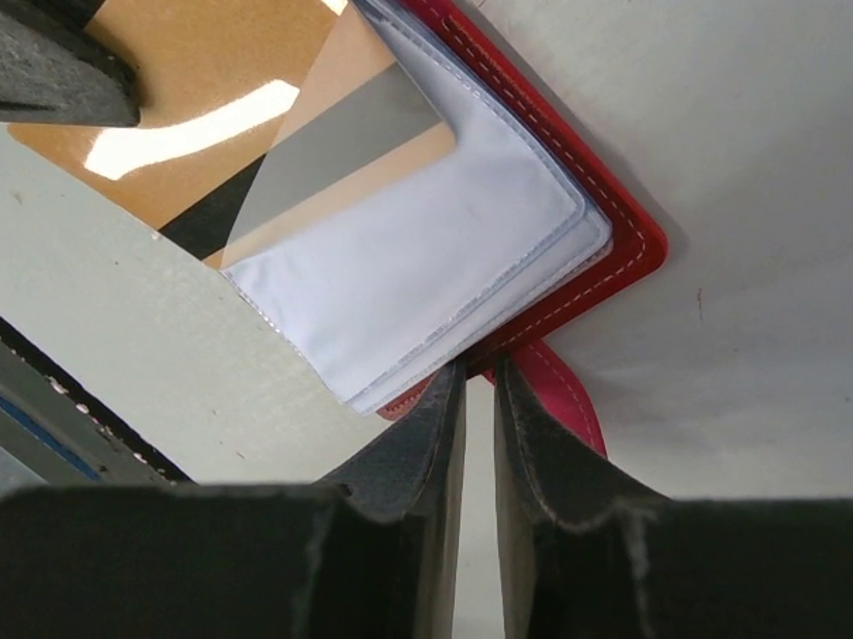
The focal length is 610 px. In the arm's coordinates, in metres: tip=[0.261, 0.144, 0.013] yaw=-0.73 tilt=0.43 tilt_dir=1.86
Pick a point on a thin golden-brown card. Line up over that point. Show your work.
Thin golden-brown card: at (185, 48)
Spot straight below the gripper: (482, 360)
Error right in the picture ≈ -0.051 m
Error up in the picture ≈ 0.075 m
Picture right, in the arm's axes = (cos(yaw), sin(yaw)) = (cos(-0.73), sin(-0.73)) = (0.745, -0.667)
Picture up, in the arm's axes = (-sin(yaw), cos(yaw)) = (0.667, 0.745)
Move = error right × picture right + error up × picture up = -0.051 × (0.745, -0.667) + 0.075 × (0.667, 0.745) = (0.012, 0.090) m
Target = tip + move = (0.261, 0.144) + (0.012, 0.090) = (0.273, 0.234) m
Length of the move = √(0.012² + 0.090²) = 0.091 m
Lined up already (within 0.02 m)? 0.091 ≥ 0.02, so no
